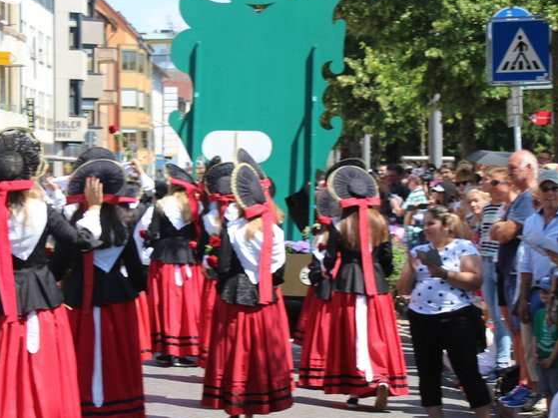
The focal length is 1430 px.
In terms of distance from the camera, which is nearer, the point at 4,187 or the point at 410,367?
the point at 4,187

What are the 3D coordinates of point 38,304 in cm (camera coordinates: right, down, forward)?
(-138, 55, 815)

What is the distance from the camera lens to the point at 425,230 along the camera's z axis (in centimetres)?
1002

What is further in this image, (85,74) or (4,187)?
(85,74)

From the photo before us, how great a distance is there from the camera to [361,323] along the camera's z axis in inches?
449

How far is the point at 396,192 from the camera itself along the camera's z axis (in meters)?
22.8

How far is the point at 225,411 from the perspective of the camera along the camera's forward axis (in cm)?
1055

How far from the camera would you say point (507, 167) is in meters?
11.7

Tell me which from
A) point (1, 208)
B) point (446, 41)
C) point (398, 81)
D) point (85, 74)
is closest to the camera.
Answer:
point (1, 208)

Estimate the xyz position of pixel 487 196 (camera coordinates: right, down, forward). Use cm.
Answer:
(191, -12, 1323)

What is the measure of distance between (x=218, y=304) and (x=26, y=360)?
271cm

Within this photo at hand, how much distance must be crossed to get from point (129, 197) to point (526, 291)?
2916 mm

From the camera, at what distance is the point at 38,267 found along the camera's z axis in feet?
27.0

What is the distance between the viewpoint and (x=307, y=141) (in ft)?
56.2

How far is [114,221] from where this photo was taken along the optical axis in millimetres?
9943

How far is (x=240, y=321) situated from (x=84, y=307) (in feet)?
3.93

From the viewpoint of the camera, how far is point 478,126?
41.8m

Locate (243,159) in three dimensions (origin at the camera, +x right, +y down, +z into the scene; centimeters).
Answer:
(-27, -38, 1089)

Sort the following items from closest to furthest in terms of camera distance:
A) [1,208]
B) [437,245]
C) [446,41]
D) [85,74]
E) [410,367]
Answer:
[1,208], [437,245], [410,367], [446,41], [85,74]

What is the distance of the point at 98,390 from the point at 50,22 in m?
68.7

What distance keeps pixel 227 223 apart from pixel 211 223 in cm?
168

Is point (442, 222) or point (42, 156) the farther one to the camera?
point (442, 222)

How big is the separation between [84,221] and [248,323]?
1.41 metres
